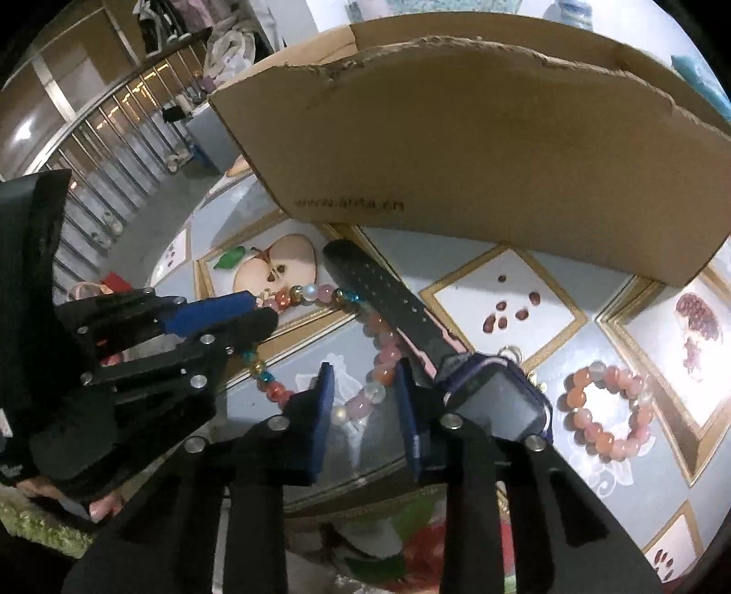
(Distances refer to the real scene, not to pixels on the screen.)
The straight-line distance between the spot at pixel (x=471, y=275) and the spot at pixel (x=152, y=304) is 7in.
The Euclidean distance from the spot at pixel (x=553, y=335) to the spot at pixel (x=331, y=340) measures 5in.
From the camera's viewpoint, the farther of the spot at pixel (x=417, y=377) and the spot at pixel (x=497, y=379) is the spot at pixel (x=417, y=377).
The distance between the lens and the spot at pixel (x=483, y=343) is 5in.
Along the camera's viewing axis, the spot at pixel (x=152, y=304) is 5in out.
From the lens, the spot at pixel (x=471, y=275) is about 6in away.
In camera coordinates, the spot at pixel (x=553, y=335) has a depth of 5in.
